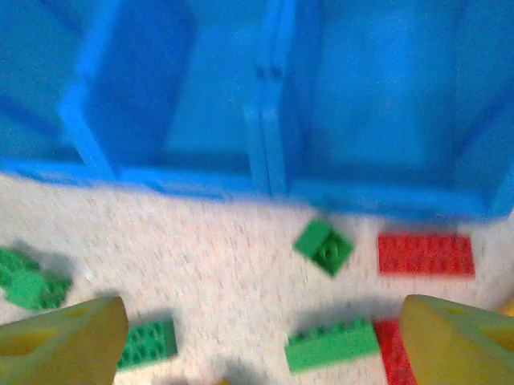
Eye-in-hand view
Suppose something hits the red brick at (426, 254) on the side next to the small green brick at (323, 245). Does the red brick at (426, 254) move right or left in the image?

right

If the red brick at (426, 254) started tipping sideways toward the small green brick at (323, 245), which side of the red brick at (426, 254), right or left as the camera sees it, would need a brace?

left

